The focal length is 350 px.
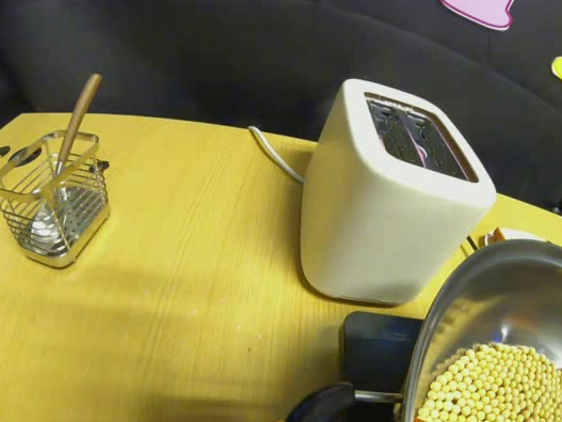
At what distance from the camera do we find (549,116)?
1.890 ft

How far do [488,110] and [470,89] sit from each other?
0.07 meters

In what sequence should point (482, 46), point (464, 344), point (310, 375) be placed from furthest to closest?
1. point (482, 46)
2. point (310, 375)
3. point (464, 344)

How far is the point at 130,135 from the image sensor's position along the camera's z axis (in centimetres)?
47.9

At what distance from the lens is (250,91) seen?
592 millimetres

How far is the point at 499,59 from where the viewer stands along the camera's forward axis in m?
0.51

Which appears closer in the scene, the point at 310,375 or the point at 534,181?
the point at 310,375

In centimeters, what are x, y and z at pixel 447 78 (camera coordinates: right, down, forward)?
(29.5, -30.3, 55.6)

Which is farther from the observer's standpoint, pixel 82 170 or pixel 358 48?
pixel 358 48

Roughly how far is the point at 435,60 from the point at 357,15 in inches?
6.79

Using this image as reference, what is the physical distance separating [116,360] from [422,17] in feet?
2.24

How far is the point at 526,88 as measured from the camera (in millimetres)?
540

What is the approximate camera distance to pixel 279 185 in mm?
448

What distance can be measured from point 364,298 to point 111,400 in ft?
0.82

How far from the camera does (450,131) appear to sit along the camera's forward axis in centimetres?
30.1

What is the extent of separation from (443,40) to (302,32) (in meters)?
0.25

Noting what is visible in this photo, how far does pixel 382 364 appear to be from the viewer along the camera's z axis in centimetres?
22.9

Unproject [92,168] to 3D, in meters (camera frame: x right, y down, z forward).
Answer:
(-0.185, -0.054, 0.297)

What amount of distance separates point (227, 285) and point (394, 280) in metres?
0.15

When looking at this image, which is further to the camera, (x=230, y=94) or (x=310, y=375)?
(x=230, y=94)

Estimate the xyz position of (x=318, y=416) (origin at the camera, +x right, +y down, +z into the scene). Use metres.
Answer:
(0.010, 0.077, 0.094)

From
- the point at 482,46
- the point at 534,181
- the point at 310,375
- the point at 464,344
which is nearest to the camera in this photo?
the point at 464,344

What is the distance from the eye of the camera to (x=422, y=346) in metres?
0.11
